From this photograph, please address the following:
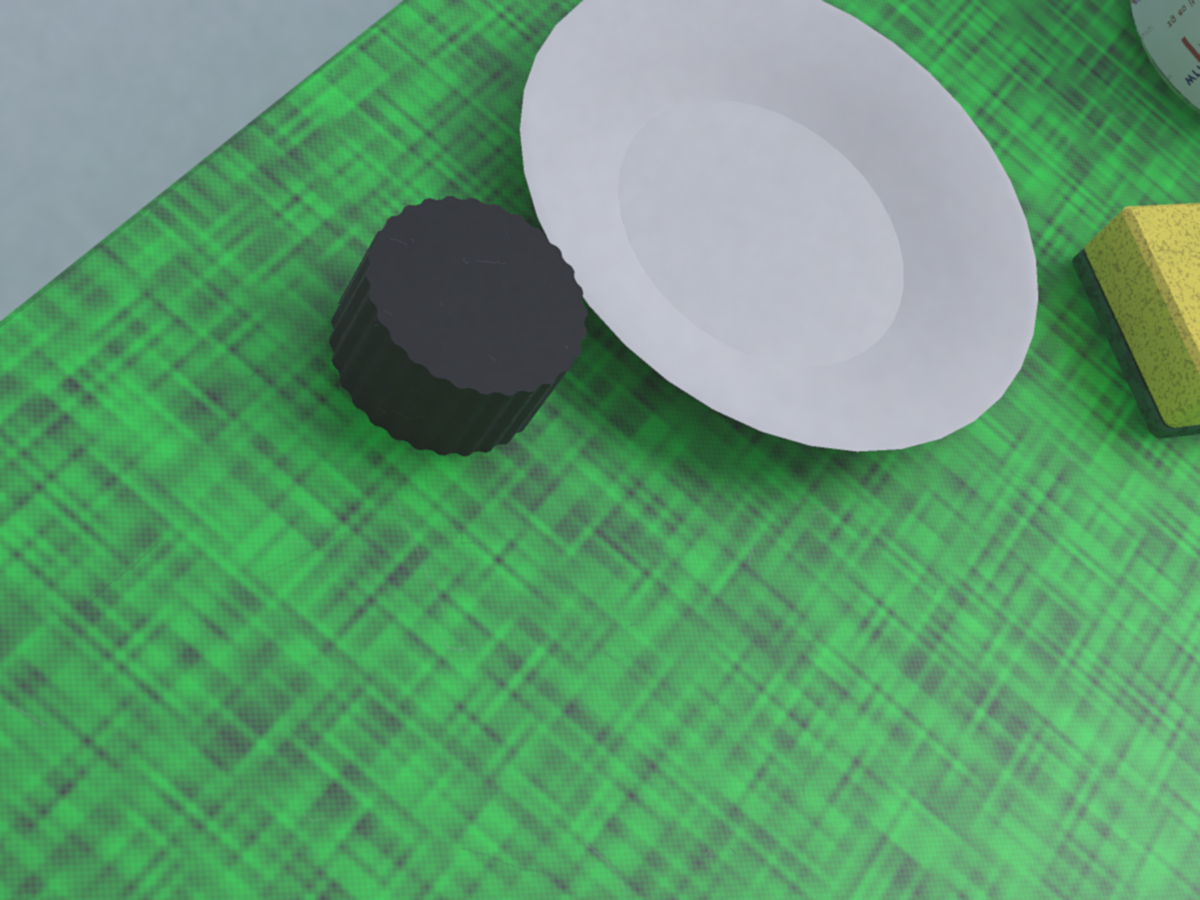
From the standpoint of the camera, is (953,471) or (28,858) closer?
(28,858)

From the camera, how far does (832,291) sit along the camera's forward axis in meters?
0.61

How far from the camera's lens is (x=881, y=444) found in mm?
572

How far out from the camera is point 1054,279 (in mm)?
660

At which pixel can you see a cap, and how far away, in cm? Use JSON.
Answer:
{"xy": [457, 326], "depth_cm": 52.1}

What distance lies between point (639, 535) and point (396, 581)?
70 mm

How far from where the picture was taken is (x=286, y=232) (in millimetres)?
553

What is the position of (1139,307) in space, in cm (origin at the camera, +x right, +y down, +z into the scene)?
(16.2, -4.3, 64.2)

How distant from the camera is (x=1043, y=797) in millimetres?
561

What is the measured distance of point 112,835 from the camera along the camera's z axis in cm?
45.7

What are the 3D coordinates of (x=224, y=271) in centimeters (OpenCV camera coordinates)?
(-9.5, -4.5, 53.9)

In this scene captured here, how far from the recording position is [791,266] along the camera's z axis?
0.61m

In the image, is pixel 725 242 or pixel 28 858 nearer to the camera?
pixel 28 858

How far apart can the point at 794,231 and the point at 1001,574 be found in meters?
0.12

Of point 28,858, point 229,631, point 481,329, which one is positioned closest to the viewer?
point 28,858

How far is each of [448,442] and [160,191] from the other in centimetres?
86.0

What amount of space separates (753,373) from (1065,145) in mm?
175

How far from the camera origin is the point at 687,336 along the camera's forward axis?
22.78 inches
